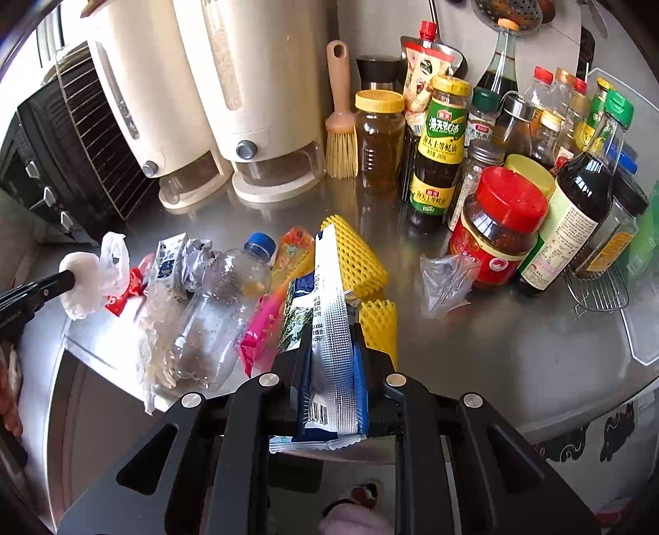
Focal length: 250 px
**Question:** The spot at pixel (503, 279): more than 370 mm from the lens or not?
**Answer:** No.

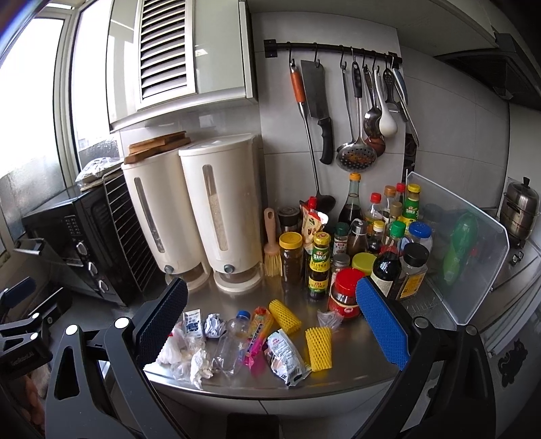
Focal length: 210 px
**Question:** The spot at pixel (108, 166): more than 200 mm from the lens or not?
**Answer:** Yes.

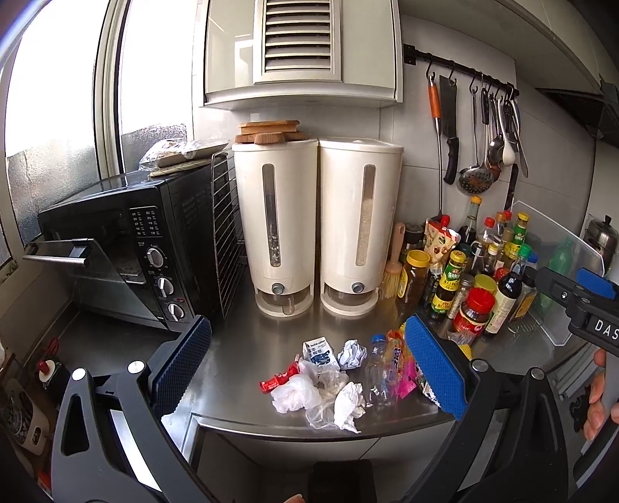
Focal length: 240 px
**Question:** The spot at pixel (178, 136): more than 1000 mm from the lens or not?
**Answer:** No.

